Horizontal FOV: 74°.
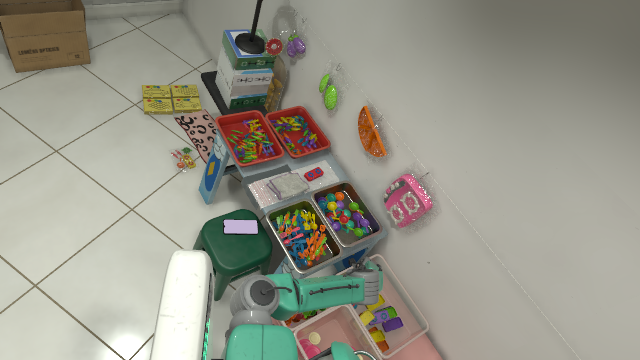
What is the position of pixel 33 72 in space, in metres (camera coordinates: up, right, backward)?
(0.597, -1.591, -2.357)

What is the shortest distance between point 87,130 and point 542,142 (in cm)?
213.5

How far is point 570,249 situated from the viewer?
3.966 ft

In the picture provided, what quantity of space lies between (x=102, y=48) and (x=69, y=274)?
148.9 cm

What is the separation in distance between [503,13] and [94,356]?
1860 millimetres

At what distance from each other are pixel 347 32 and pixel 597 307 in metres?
1.270

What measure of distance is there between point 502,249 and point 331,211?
0.702 meters

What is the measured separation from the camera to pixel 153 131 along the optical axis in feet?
7.760

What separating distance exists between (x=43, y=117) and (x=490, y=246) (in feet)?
7.306

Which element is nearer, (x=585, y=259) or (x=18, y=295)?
(x=585, y=259)

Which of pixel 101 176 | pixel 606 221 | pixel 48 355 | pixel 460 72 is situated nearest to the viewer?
pixel 606 221

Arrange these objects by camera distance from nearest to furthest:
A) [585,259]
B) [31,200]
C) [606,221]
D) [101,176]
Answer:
1. [606,221]
2. [585,259]
3. [31,200]
4. [101,176]

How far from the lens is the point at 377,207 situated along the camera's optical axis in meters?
1.868

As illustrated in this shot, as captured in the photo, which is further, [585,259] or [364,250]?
[364,250]

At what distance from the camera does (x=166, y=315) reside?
1.763 ft

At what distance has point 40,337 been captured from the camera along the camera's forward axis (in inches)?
64.40

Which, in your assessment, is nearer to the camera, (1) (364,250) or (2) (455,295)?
(2) (455,295)

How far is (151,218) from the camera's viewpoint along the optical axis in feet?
6.754

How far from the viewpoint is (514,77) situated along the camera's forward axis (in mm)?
1199

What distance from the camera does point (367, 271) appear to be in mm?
1259

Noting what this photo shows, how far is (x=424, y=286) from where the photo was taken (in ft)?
5.787

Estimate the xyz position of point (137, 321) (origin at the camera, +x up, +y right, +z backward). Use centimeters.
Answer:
(-59.0, -76.1, -177.1)

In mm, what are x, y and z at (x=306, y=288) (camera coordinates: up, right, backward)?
(-281, -35, -1099)
